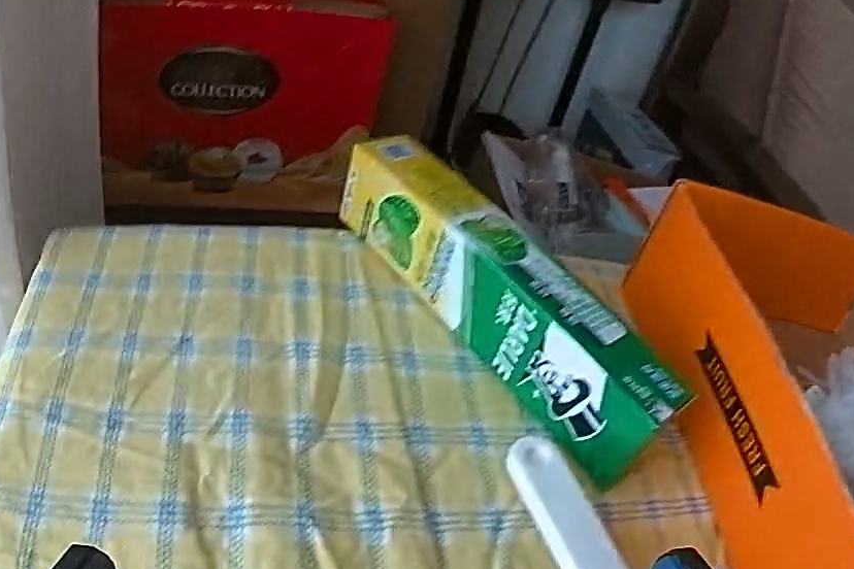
The estimated width of the cardboard box located at (549, 338) is 2.6 inches.
